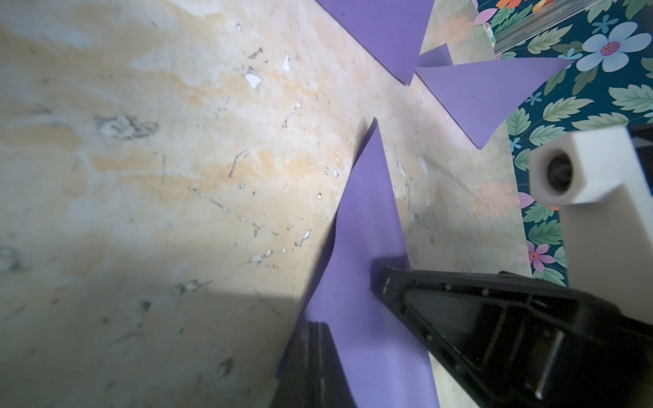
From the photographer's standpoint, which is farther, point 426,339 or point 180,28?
point 426,339

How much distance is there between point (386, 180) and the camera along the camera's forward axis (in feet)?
0.442

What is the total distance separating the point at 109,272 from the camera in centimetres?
5.9

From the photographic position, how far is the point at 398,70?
6.51 inches

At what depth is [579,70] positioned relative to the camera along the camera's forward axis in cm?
50.4

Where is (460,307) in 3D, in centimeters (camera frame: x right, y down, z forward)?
(6.7, 4.4, 10.5)

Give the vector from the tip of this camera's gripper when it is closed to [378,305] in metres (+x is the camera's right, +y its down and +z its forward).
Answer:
(0.031, -0.003, 0.020)

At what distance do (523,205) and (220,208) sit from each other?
59.0 centimetres

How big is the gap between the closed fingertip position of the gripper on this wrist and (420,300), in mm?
54

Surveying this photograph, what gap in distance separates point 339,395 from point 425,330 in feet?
0.228

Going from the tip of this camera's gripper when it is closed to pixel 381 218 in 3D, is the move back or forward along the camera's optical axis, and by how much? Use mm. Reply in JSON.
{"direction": "forward", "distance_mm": 31}

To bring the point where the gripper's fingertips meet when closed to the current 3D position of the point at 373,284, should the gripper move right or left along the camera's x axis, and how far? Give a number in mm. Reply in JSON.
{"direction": "right", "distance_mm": 28}

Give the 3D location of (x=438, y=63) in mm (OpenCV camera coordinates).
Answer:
(124, -135, 232)

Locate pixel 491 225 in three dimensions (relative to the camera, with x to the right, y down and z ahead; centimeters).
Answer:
(21.0, 2.4, 27.3)

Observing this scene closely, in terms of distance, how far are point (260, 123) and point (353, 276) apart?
7.5 cm

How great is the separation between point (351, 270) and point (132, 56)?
108mm

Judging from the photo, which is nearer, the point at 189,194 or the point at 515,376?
the point at 189,194

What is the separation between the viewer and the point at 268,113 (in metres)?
0.094

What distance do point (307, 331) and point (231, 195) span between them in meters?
0.056

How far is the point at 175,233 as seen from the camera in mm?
69

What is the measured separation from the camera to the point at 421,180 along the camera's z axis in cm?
17.3

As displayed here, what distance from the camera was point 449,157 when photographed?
0.217 m

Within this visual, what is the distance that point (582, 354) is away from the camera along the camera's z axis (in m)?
0.086

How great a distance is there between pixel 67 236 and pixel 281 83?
8.6cm
